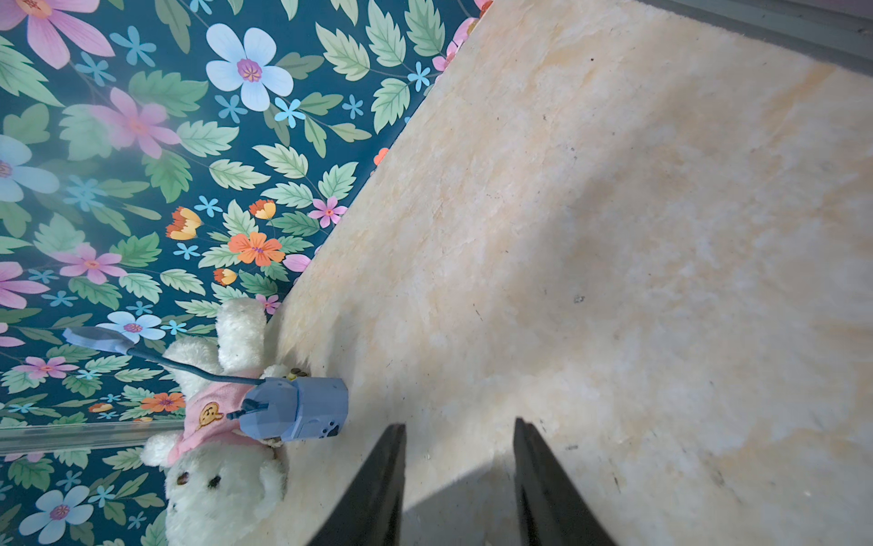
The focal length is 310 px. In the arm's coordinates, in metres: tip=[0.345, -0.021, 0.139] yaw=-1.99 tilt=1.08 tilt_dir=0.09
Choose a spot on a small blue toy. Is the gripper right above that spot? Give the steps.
Small blue toy: at (307, 412)
Going straight down, the gripper lands at: (601, 427)
Offset right in the picture ≈ -0.275 m
Offset up in the picture ≈ 0.006 m
Picture right, in the arm's axes = (cos(yaw), sin(yaw)) = (cos(-1.99), sin(-1.99)) = (-0.407, -0.913)
Picture up, in the arm's axes = (-sin(yaw), cos(yaw)) = (0.913, -0.407)
Move = offset right × picture right + offset up × picture up = -0.275 × (-0.407, -0.913) + 0.006 × (0.913, -0.407) = (0.117, 0.249) m
Goal = tip + move = (0.345, -0.021) + (0.117, 0.249) = (0.462, 0.228) m
Distance to move = √(0.117² + 0.249²) = 0.275 m
Lined up (within 0.02 m)? 0.275 ≥ 0.02, so no
